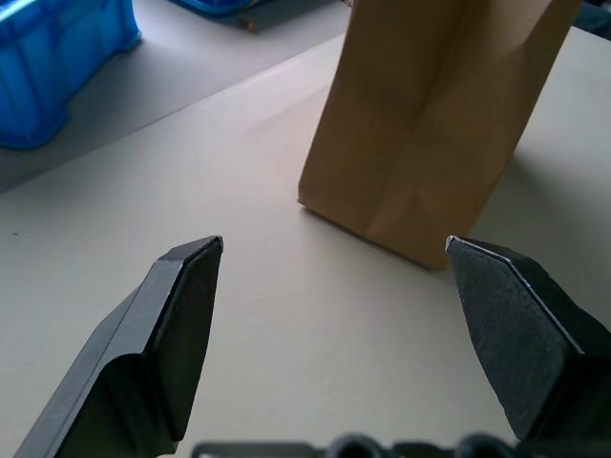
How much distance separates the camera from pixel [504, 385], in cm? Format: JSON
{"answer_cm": 7.6}
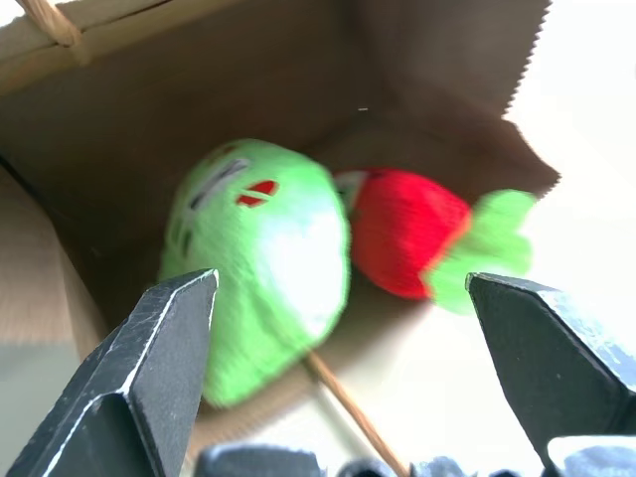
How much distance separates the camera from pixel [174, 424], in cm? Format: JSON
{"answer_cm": 7.1}
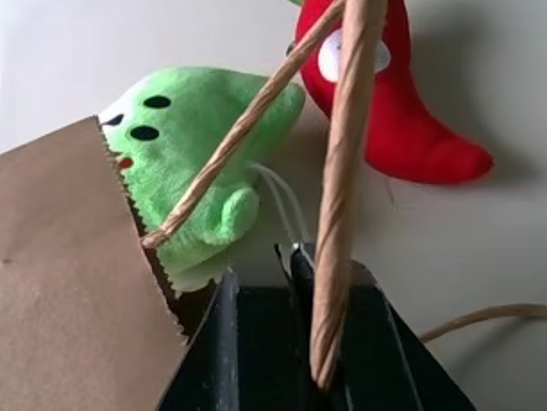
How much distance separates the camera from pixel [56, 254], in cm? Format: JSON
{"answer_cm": 12.5}
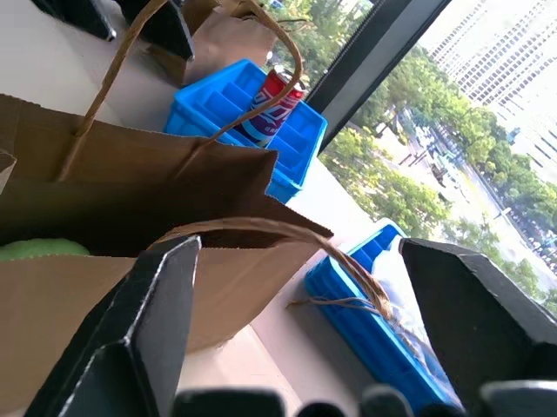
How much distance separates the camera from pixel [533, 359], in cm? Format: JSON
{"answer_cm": 5.8}
